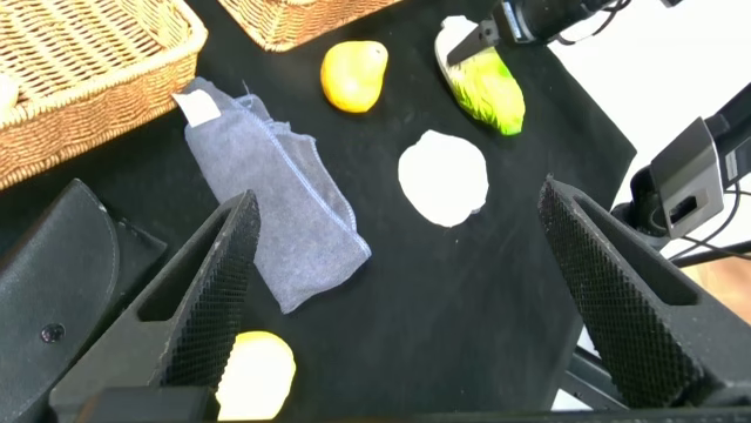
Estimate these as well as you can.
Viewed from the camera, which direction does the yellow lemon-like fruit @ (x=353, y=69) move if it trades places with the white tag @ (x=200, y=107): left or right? left
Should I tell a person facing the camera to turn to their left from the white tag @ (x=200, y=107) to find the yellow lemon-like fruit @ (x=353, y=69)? yes
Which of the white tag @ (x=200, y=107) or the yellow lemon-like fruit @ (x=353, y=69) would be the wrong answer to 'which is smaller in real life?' the yellow lemon-like fruit
